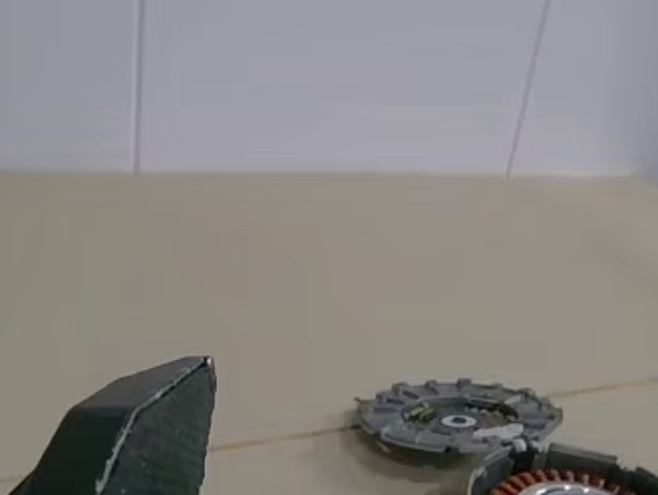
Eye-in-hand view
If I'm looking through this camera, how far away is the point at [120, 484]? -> Roughly 3 in from the viewpoint.
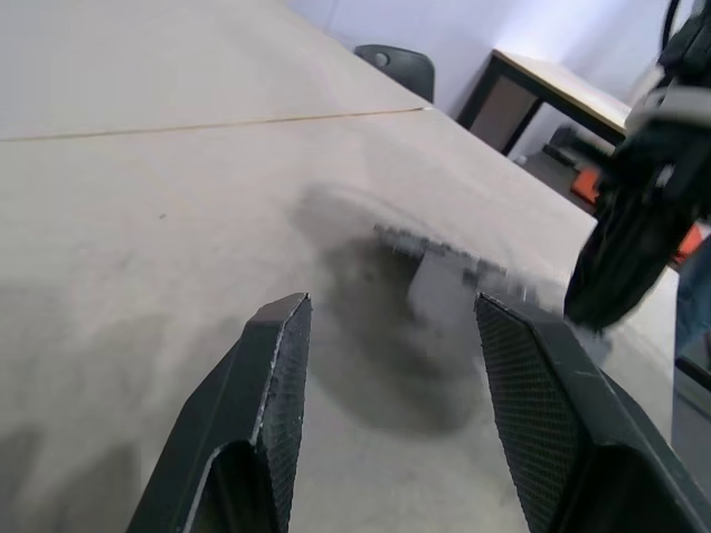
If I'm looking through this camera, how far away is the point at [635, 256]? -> Roughly 8 in from the viewpoint.
